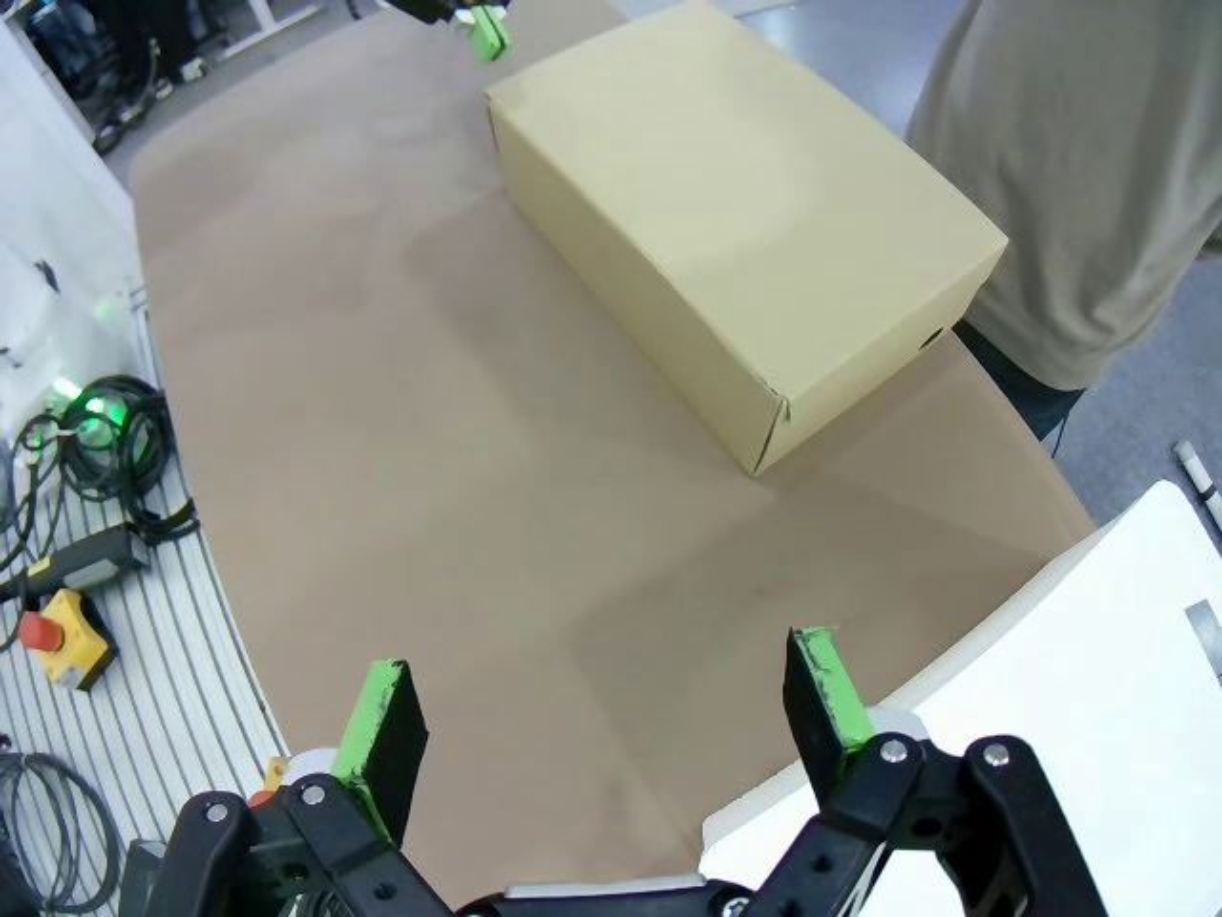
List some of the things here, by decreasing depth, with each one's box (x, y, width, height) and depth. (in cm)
- white marker: [1174, 441, 48, 90], 128.3 cm
- coiled black cable: [57, 376, 142, 168], 63.2 cm
- tan cardboard box: [489, 2, 517, 472], 39.5 cm

